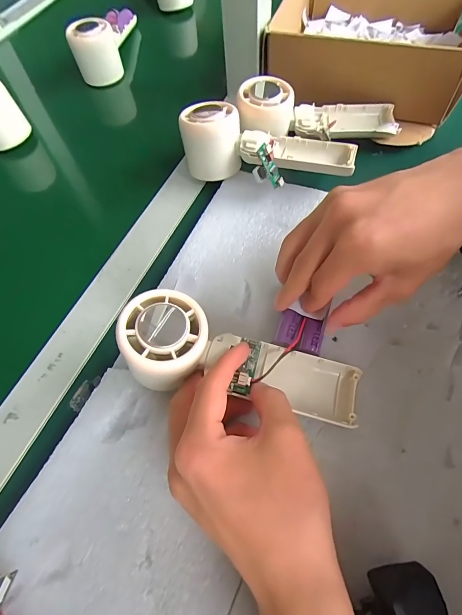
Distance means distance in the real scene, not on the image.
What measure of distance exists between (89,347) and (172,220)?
144mm

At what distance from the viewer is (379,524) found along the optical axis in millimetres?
200

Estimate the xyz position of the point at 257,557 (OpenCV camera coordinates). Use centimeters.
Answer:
(1.2, 11.5, 15.2)

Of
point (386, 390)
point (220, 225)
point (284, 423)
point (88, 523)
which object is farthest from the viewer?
point (220, 225)

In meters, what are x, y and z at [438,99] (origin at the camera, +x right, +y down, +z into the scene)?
(0.212, -0.212, 0.353)

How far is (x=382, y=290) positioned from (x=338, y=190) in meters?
0.065

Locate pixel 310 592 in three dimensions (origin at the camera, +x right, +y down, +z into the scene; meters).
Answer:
(0.034, 0.122, 0.142)

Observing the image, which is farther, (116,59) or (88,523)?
(116,59)

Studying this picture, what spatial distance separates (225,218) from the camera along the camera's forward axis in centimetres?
32.4

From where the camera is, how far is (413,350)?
25.2 cm

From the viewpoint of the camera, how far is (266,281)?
0.289 metres

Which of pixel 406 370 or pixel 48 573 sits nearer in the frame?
pixel 48 573

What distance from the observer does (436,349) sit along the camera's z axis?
25.0 cm

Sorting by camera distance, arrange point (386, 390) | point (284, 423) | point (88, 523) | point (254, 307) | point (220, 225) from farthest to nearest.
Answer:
point (220, 225) → point (254, 307) → point (386, 390) → point (88, 523) → point (284, 423)

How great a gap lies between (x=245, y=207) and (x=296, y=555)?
276 mm

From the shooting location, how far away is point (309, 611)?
139 mm

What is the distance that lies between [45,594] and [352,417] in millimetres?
211

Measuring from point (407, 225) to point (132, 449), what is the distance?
0.221 m

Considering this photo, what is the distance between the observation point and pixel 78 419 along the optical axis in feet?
0.797

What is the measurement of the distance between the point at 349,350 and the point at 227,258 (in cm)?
12.9

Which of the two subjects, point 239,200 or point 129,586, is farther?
point 239,200

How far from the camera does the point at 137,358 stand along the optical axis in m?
0.201

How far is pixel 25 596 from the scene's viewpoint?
191mm
